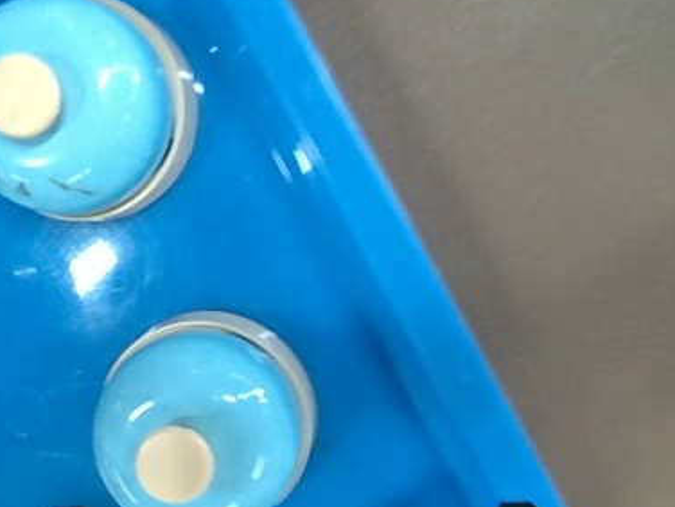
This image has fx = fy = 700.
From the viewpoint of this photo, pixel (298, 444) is 193 millimetres away.
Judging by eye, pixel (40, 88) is 167 millimetres from the camera.
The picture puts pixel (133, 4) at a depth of 204 millimetres.
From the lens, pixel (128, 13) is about 191 millimetres away.
